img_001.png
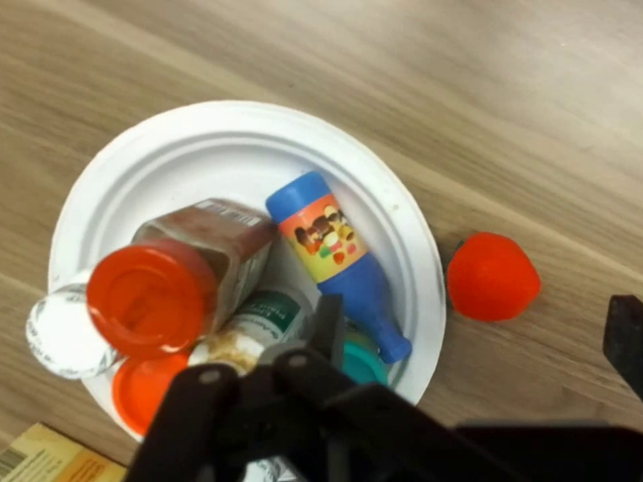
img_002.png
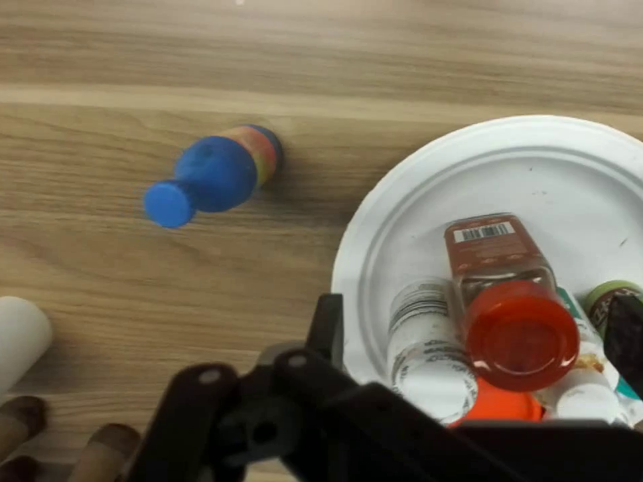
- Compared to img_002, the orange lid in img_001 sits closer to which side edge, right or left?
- Left.
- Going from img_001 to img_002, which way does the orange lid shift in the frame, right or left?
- Right.
